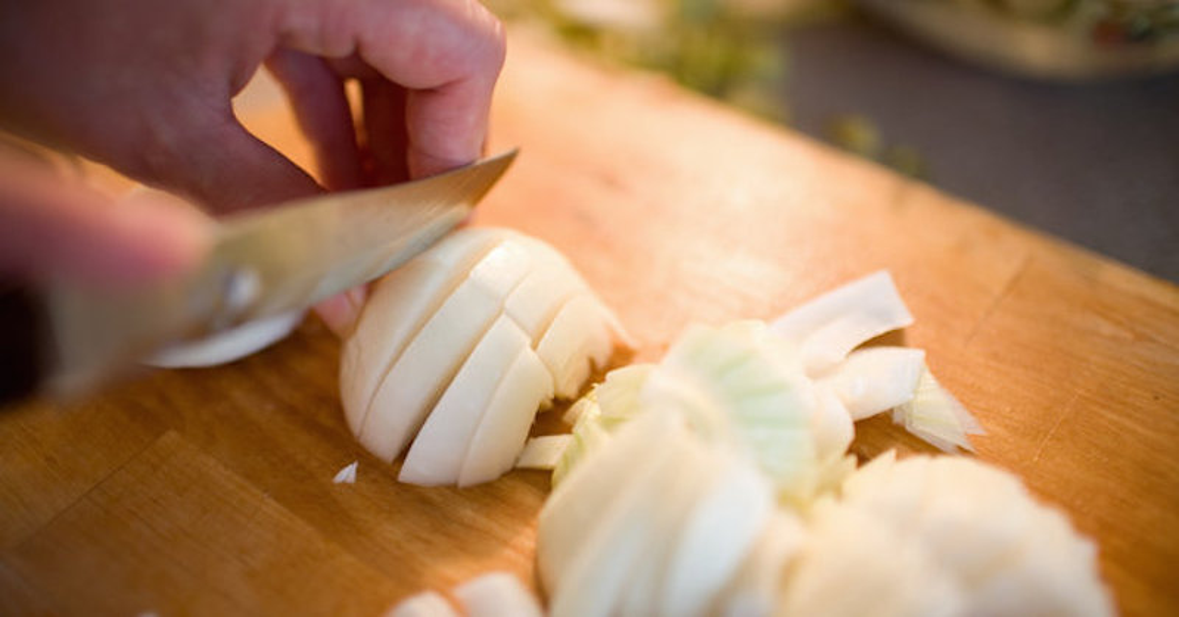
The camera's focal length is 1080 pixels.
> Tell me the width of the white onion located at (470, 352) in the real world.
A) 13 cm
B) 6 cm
B
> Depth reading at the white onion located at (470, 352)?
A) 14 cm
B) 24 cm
B
